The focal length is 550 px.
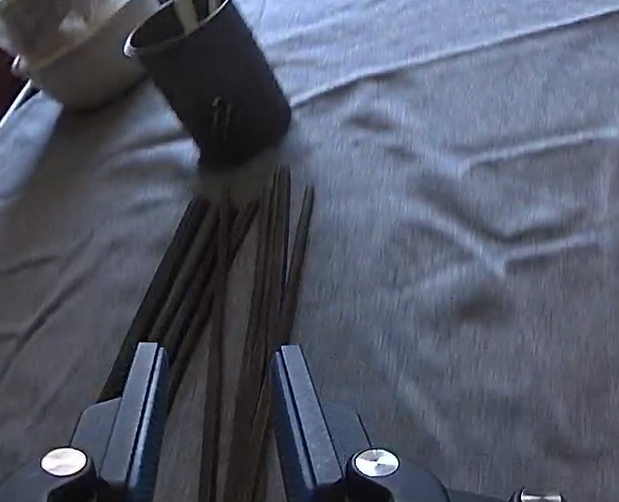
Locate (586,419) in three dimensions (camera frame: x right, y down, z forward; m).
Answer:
(0.108, 0.065, 0.183)

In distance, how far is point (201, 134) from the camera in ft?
1.164

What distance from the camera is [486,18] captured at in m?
0.371

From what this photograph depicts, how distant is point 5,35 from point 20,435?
406 millimetres

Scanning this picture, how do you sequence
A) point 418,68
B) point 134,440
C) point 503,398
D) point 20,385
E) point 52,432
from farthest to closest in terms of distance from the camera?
1. point 418,68
2. point 20,385
3. point 52,432
4. point 503,398
5. point 134,440

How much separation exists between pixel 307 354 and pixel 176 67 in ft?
0.618

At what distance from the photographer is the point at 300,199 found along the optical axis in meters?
0.321

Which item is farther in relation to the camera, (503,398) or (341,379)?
(341,379)

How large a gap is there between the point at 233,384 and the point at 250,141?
0.565 ft

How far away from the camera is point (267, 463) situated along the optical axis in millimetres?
221

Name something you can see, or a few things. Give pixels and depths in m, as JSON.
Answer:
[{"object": "holder", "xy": [210, 75], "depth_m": 0.320}, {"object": "chopsticks", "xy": [235, 354], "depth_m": 0.266}]

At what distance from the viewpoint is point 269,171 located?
0.350m

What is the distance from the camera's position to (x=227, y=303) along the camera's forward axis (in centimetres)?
28.9

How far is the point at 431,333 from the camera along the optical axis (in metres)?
0.235

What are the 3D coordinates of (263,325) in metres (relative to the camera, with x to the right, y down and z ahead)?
(-0.022, 0.037, 0.268)

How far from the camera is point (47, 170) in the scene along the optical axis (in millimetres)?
488

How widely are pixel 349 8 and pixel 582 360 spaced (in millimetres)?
377

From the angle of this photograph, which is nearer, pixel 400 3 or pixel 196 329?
pixel 196 329
